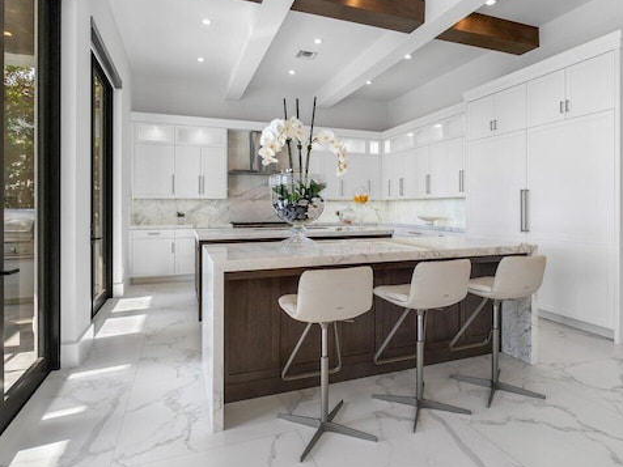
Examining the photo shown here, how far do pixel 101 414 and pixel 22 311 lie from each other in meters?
0.79

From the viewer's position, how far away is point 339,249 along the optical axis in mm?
2439

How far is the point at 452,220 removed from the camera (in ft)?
19.8

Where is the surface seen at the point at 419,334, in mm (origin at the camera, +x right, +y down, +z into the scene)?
(600, 553, 2184)

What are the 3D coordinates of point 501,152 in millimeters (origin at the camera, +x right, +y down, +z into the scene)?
(2137, -909, 4298)

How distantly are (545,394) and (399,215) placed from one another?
17.2ft

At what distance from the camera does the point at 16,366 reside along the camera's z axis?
2396mm

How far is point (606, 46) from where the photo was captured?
315 cm

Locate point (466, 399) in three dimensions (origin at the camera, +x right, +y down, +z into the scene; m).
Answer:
(0.92, 0.98, 2.35)

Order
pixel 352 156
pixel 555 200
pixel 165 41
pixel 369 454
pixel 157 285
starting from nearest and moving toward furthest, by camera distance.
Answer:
pixel 369 454 < pixel 555 200 < pixel 165 41 < pixel 157 285 < pixel 352 156

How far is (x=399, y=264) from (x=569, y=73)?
8.74 ft

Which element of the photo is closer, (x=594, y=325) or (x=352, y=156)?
(x=594, y=325)

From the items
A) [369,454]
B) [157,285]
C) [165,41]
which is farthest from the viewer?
[157,285]

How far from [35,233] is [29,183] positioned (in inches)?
13.0

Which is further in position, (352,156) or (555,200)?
(352,156)

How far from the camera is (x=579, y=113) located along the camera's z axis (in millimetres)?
3437

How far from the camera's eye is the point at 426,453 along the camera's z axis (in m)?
1.85

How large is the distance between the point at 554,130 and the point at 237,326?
135 inches

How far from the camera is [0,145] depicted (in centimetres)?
201

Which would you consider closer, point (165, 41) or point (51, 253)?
point (51, 253)

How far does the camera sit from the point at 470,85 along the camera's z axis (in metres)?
5.52

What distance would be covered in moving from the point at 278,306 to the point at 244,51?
11.3 ft

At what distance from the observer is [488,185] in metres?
4.50
